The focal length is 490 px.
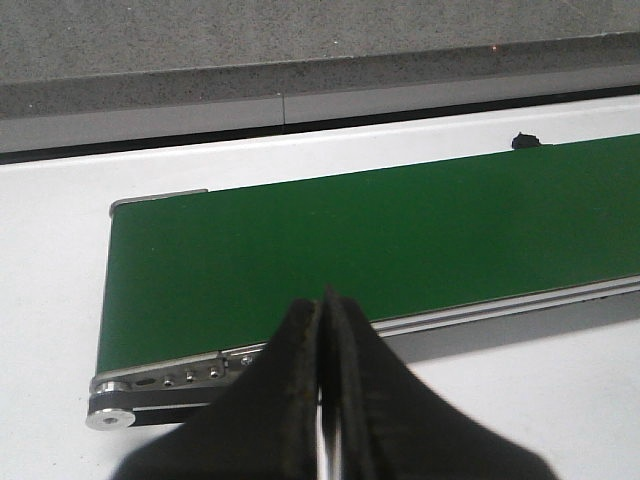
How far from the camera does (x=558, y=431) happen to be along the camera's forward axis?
1.136 ft

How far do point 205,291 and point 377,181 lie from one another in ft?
0.569

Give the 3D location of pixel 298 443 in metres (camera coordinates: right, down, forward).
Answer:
(-0.003, 0.028, 0.060)

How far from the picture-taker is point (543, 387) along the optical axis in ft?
1.208

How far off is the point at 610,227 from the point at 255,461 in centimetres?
40.7

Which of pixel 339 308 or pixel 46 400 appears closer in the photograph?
pixel 339 308

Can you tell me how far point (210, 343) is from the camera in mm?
319

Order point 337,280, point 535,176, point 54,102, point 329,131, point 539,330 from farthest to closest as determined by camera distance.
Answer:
point 329,131, point 54,102, point 535,176, point 539,330, point 337,280

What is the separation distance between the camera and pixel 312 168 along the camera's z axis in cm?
54.0

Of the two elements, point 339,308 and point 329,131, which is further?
point 329,131

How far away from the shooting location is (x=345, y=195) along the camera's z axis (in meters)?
0.414

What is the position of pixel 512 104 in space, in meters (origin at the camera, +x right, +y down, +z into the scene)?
(0.240, -0.142, 0.619)

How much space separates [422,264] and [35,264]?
1.120ft

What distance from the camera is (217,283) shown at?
352mm

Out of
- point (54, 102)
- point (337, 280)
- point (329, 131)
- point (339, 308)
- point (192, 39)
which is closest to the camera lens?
point (339, 308)

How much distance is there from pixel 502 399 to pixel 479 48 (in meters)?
0.366

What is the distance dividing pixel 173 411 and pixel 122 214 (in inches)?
6.45

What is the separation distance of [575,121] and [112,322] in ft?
1.816

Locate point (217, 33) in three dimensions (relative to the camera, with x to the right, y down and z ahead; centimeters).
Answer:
(-11.5, -20.4, 54.6)

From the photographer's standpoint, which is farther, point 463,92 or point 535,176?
point 463,92

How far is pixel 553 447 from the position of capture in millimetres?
339

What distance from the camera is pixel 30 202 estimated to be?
1.632ft

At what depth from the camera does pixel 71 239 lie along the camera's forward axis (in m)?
0.464
